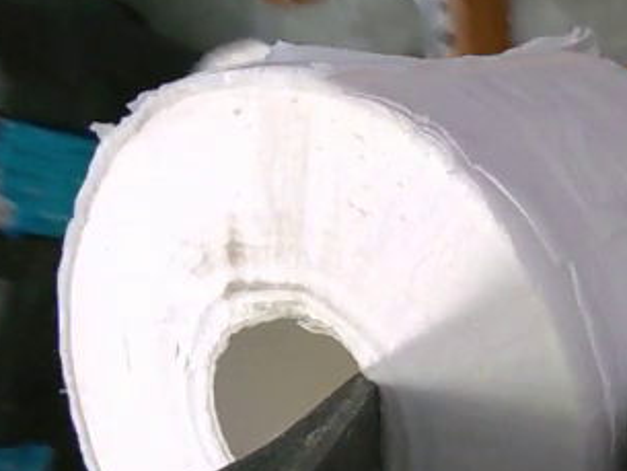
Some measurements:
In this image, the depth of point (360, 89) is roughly 129mm.
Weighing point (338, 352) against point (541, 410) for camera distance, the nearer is point (541, 410).
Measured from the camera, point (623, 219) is 148mm away.
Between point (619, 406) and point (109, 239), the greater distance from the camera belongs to point (109, 239).
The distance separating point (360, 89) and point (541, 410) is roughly 52mm.
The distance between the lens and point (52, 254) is 600mm.
